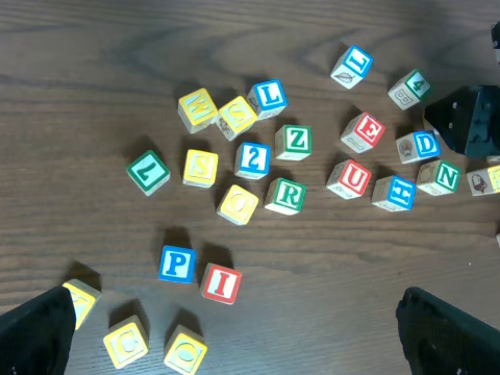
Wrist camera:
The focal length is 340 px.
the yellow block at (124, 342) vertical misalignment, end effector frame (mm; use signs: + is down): +176
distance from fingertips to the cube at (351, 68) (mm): 356
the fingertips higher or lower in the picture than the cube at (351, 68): lower
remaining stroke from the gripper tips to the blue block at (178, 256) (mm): 180
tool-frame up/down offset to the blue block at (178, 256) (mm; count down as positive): +121
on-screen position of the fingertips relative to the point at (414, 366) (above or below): above
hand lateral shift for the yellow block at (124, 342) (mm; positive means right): -93
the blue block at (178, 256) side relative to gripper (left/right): left
